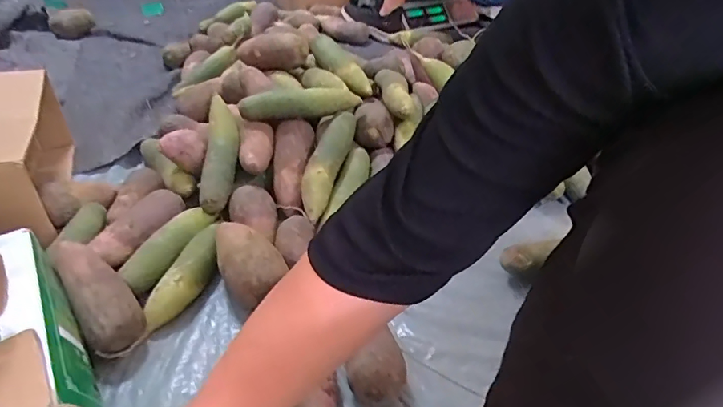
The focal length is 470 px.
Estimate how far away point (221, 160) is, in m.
0.759
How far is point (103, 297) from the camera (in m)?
0.569
